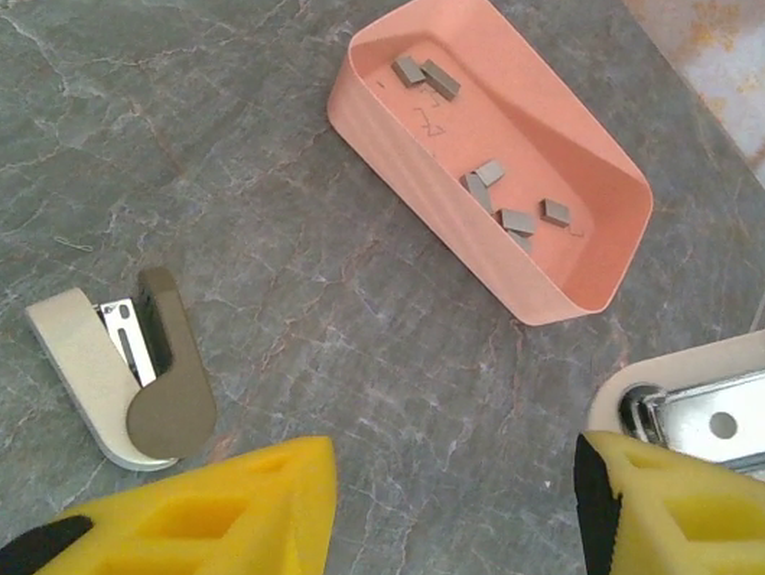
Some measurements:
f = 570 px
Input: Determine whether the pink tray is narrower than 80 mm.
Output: No
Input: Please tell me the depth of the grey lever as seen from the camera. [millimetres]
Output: 175
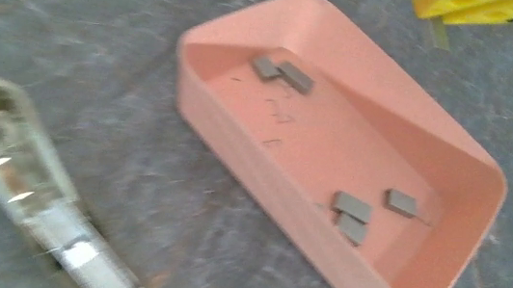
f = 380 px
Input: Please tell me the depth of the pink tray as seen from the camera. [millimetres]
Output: 189
